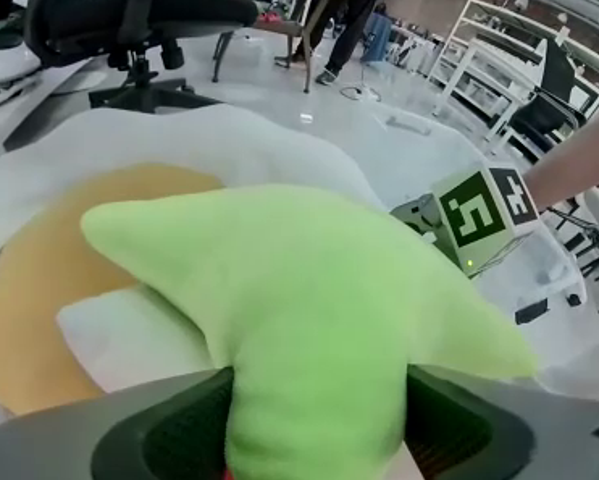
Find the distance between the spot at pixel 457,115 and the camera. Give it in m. Approx. 2.49 m.
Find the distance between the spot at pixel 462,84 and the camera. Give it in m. Approx. 3.43 m.
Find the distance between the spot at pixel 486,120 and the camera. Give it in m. Approx. 3.11 m.
